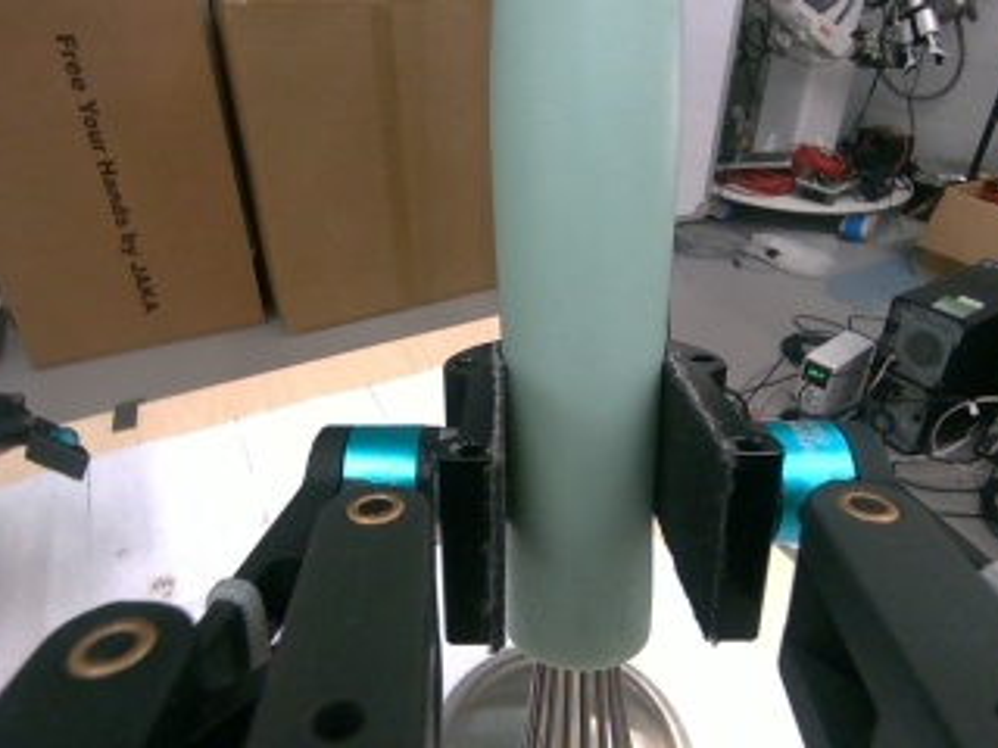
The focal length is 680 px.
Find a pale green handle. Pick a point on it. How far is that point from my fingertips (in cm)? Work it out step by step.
Where the fingertips would meet: at (560, 425), depth ~ 11.2 cm
Pale green handle: at (584, 57), depth ~ 7.9 cm
Ahead = object depth - fingertip depth = 7.9 - 11.2 = -3.3 cm
Right of the fingertips ~ 0.0 cm
Down from the fingertips ~ -4.6 cm
Distance = sqrt(ahead**2 + right**2 + down**2) = sqrt((-3.3)**2 + 0.0**2 + (-4.6)**2) = 5.7 cm
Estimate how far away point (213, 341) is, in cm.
197.4
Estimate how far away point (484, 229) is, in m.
2.140
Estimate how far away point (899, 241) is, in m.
2.532
